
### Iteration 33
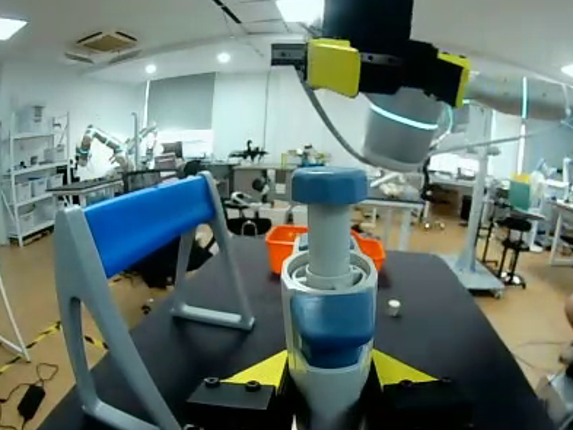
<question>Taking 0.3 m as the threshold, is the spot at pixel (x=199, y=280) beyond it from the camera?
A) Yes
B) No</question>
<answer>A</answer>

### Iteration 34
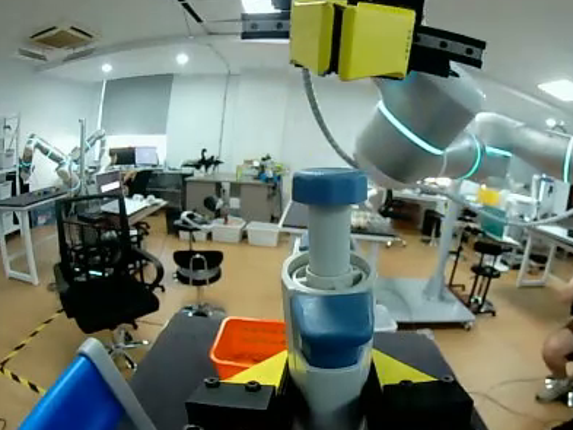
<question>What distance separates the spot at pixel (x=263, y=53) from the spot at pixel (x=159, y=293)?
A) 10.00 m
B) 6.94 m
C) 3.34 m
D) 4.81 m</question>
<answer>C</answer>
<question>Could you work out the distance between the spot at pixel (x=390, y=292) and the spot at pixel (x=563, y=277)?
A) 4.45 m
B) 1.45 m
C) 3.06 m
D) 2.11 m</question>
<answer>C</answer>
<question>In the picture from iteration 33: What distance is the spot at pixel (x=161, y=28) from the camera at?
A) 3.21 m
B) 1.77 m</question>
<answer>A</answer>
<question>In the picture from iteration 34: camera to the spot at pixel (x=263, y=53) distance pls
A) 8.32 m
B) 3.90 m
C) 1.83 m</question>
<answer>B</answer>
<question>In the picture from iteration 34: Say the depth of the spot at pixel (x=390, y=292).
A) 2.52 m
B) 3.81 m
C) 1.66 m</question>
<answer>A</answer>
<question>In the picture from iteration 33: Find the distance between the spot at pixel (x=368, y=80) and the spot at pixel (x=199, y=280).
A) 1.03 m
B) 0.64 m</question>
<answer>B</answer>
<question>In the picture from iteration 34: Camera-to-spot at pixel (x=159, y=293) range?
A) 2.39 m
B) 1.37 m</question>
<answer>A</answer>
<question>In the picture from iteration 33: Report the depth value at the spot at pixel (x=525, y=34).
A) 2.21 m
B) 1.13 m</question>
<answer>A</answer>
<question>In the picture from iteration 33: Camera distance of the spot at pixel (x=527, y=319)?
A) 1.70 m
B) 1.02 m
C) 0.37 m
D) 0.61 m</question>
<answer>A</answer>
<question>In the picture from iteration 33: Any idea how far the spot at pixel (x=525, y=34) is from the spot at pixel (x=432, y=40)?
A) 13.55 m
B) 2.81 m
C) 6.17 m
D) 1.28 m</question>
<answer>D</answer>
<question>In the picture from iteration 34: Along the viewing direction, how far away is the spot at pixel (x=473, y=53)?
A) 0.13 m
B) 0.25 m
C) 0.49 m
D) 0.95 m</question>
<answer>A</answer>
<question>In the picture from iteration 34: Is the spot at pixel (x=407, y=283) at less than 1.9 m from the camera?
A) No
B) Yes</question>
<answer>A</answer>
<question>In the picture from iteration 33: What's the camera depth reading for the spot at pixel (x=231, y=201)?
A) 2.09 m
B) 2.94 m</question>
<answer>B</answer>
